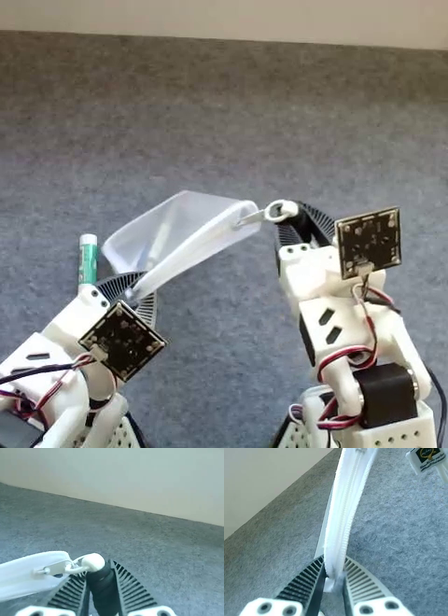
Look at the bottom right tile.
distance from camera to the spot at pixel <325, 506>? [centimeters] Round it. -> About 38 cm.
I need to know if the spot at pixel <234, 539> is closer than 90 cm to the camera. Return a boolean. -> True
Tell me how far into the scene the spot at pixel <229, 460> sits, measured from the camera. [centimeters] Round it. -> About 39 cm.
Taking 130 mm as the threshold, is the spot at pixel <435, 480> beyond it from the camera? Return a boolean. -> True
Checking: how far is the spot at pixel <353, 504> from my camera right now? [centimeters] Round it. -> About 10 cm.
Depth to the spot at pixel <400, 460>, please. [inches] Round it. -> About 14 in.
